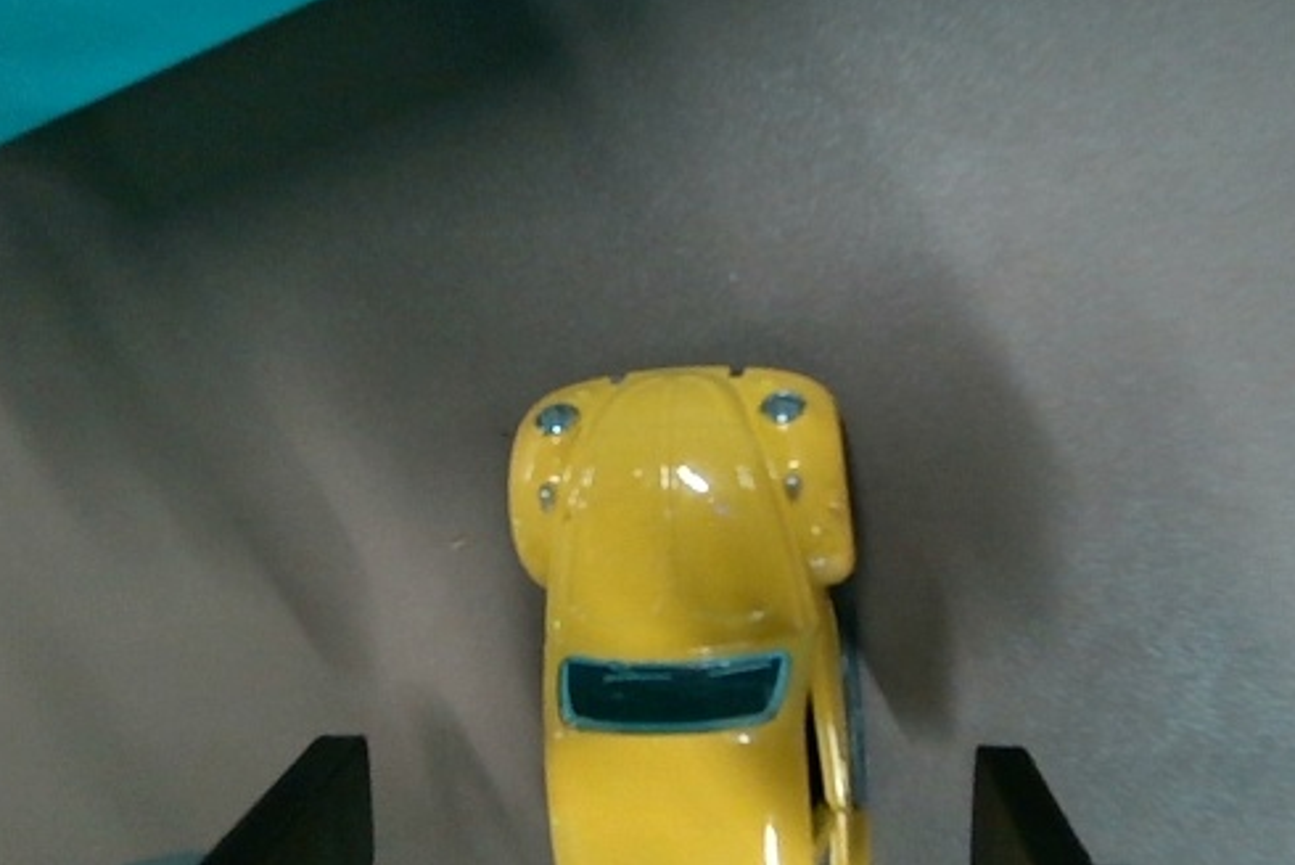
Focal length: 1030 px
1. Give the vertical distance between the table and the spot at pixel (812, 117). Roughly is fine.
about 0.00 m
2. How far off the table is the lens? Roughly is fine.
about 0.15 m
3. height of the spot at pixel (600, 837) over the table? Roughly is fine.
about 0.03 m
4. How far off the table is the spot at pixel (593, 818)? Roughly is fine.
about 0.03 m
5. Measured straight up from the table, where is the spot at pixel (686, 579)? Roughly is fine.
about 0.02 m
